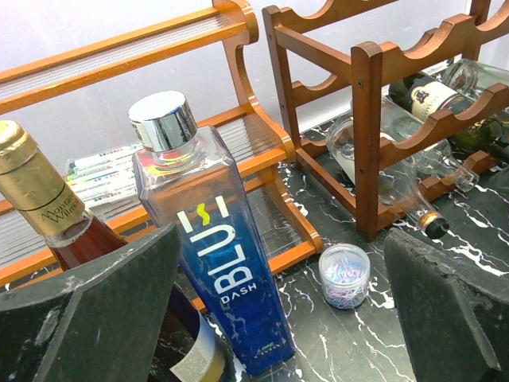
[INFO] the bottle located at (188,182) forward offset from the gripper tips along the gripper's pointing direction: 52 mm
[INFO] the rack located at (376,64) L/R of the jaws: right
[INFO] the bottle located at (188,182) side relative to gripper (left/right): left
[INFO] the rack located at (376,64) ahead of fingertips along the approach axis: 210 mm
